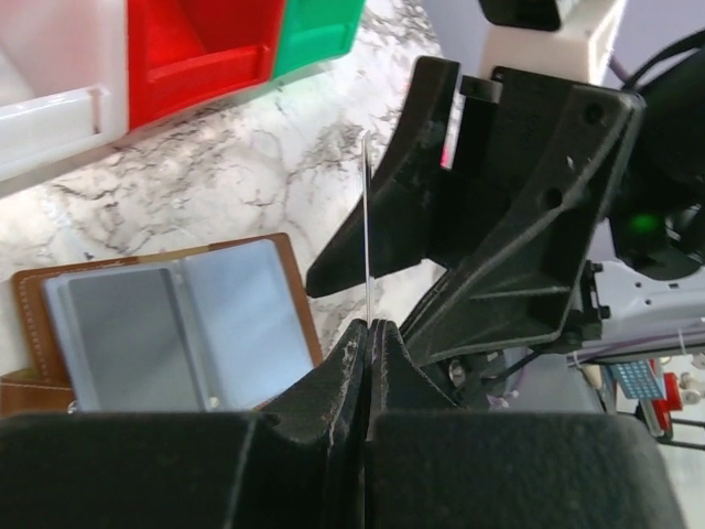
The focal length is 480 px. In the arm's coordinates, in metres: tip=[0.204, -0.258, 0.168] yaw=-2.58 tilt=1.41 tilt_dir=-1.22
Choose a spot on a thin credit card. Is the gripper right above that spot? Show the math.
Thin credit card: pixel (367, 220)
Where the gripper would land: (139, 386)
Gap right in the picture ≈ 0.025 m
Gap up in the picture ≈ 0.060 m
Picture right, in the arm's axes = (cos(yaw), sin(yaw)) = (cos(-2.58), sin(-2.58)) = (-0.846, -0.533)
Picture up, in the arm's axes = (-sin(yaw), cos(yaw)) = (0.533, -0.846)
Move = gap right · picture right + gap up · picture up = 0.025 · (-0.846, -0.533) + 0.060 · (0.533, -0.846) = (0.011, -0.064) m
Target = tip + move = (0.204, -0.258) + (0.011, -0.064) = (0.215, -0.322) m
Length of the move = √(0.011² + (-0.064)²) = 0.065 m
Lined up (within 0.02 m)? 0.065 ≥ 0.02, so no
